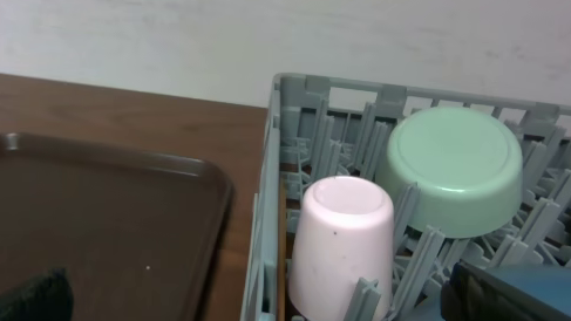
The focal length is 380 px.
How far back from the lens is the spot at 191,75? It's roughly 59.8 cm from the lens.
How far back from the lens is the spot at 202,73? It's roughly 59.6 cm from the lens.
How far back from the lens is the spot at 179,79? It's roughly 60.1 cm from the lens.
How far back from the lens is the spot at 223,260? It's roughly 32.8 cm from the lens.
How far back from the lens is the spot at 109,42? It's roughly 57.6 cm from the lens.
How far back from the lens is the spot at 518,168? It's roughly 30.0 cm from the lens.
